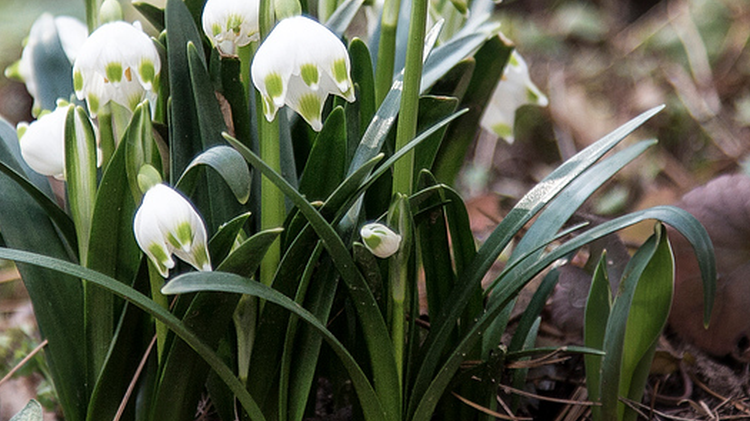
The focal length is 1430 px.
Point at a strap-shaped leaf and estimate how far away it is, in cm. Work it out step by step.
Pixel: (532, 270)
Edge pixels: (409, 401), (686, 213)
Size in pixels = sqrt((686 - 409)^2 + (401 - 213)^2) = 335 px
Real size: about 7.6 cm
Depth = focal length * real size / size in pixels = 1430 * 7.6 / 335 = 32.4 cm
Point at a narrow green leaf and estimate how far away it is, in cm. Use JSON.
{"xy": [150, 308], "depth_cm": 30.4}
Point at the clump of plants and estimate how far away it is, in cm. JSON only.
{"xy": [287, 167], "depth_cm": 32.7}
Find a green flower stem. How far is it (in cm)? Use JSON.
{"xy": [415, 52], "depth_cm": 30.4}
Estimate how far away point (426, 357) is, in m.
0.327
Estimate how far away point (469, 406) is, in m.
0.349
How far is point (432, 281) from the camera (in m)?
0.337
